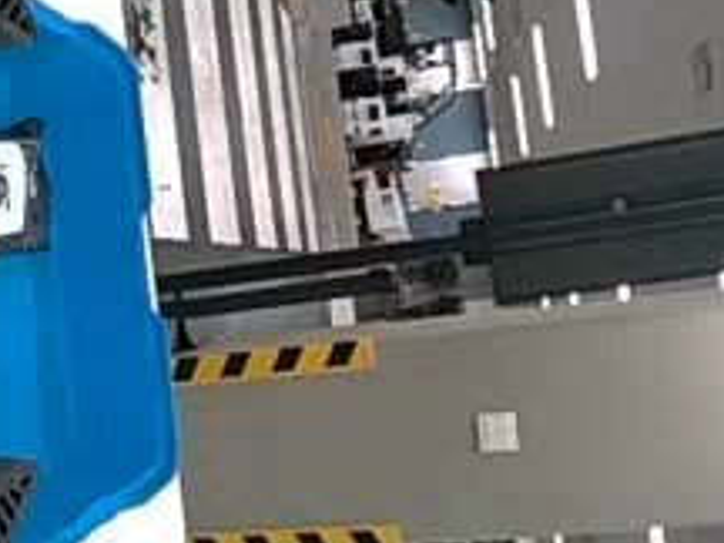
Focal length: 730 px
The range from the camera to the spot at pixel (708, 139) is 5.9 feet.
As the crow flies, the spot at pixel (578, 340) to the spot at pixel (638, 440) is 1.2 feet.
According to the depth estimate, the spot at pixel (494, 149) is 27.3 feet from the camera.
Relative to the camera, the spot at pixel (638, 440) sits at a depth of 8.0 feet.
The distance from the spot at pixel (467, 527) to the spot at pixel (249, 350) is 3.1 feet.
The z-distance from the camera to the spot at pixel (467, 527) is 8.2 feet.
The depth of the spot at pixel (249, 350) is 8.5 feet.
